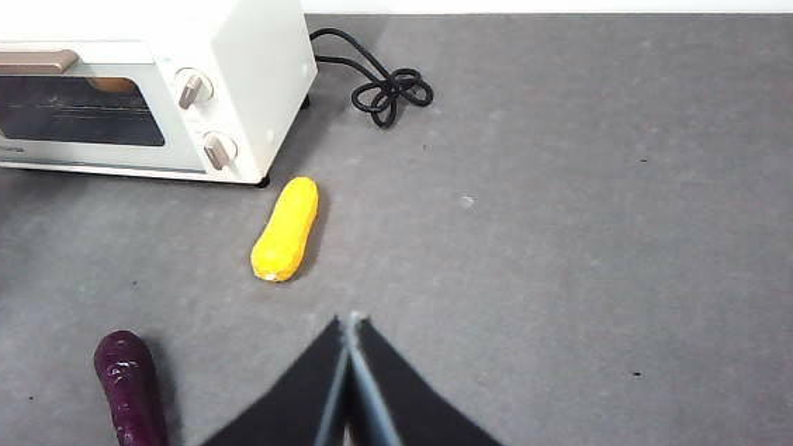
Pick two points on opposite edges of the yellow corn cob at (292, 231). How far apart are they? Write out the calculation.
True span ≈ 4.3 cm
Edge pixels: (268, 219), (307, 239)
Span in the image = √((307 − 268)² + (239 − 219)²) = 44 px
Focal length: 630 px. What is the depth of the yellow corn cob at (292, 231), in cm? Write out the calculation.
Distance = focal length × true span / span in the image = 630 × 4.3 / 44 = 61.6 cm
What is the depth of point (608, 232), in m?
0.589
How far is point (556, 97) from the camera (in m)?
0.737
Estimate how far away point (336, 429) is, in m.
0.106
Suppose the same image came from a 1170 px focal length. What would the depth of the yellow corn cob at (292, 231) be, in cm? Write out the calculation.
Distance = focal length × true span / span in the image = 1170 × 4.3 / 44 = 114.3 cm
